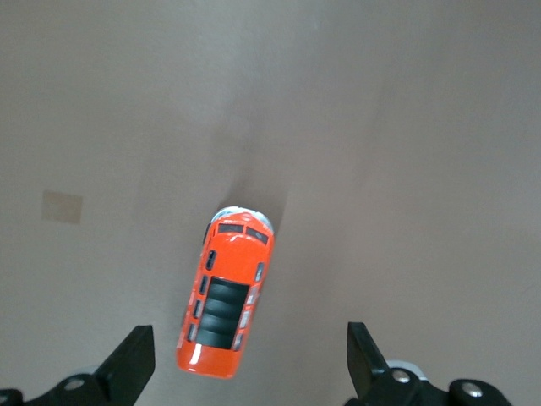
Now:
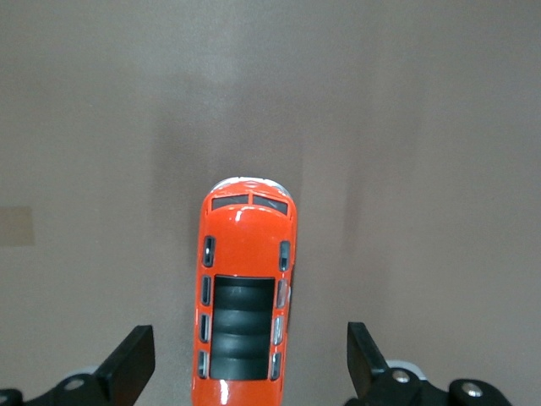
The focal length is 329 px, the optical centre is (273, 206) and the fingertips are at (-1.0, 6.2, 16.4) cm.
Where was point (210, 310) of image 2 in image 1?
[203, 298]
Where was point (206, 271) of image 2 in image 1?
[206, 272]
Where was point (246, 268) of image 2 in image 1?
[232, 275]
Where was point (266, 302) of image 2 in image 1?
[241, 299]
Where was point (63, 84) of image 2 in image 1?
[126, 115]
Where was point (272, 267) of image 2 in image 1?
[249, 278]
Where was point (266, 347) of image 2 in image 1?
[234, 329]
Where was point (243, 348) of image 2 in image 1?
[219, 326]
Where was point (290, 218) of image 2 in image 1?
[268, 247]
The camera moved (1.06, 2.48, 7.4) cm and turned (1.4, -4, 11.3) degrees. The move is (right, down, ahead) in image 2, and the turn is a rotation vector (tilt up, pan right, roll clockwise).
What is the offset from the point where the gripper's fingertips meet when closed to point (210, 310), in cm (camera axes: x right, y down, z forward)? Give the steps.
Same point in image 1: (203, 298)
Lens distortion: small
Corrected for the turn = (203, 298) rotated by (-1.4, 4, -11.3) degrees = (246, 315)
Parallax in x = 246 - 210 = 36 px
Pixels from centre = 246 - 273 = -27 px
Depth = (focal length × move right - pixels from centre × move ahead) / parallax = (329 × 1.06 - (-27) × 7.4) / 36 = (348.74 - (-199.8)) / 36 = 548.54 / 36 = 15.2 cm
Right of the camera = (x - centre x) × depth / focal length = (210 - 273) × 15.2 / 329 = -2.9 cm
Down from the camera = (y - centre y) × depth / focal length = (310 - 206) × 15.2 / 329 = 4.8 cm
From the fingertips = (right, down, depth) - fingertips = (-2.9, 4.8, 15.2) - (-1.0, 6.2, 16.4) = (-1.9, -1.4, -1.2) cm
Between the fingers? maybe
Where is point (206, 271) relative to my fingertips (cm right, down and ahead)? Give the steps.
Same point in image 1: (206, 272)
Lens distortion: small
Corrected for the turn = (206, 272) rotated by (-1.4, 4, -11.3) degrees = (244, 289)
Parallax in x = 244 - 206 = 38 px
Pixels from centre = 244 - 273 = -29 px
Depth = (focal length × move right - pixels from centre × move ahead) / parallax = (329 × 1.06 - (-29) × 7.4) / 38 = (348.74 - (-214.6)) / 38 = 563.34 / 38 = 14.8 cm
Right of the camera = (x - centre x) × depth / focal length = (206 - 273) × 14.8 / 329 = -3.0 cm
Down from the camera = (y - centre y) × depth / focal length = (271 - 206) × 14.8 / 329 = 2.9 cm
From the fingertips = (right, down, depth) - fingertips = (-3.0, 2.9, 14.8) - (-1.0, 6.2, 16.4) = (-2.0, -3.3, -1.6) cm
Between the fingers? no
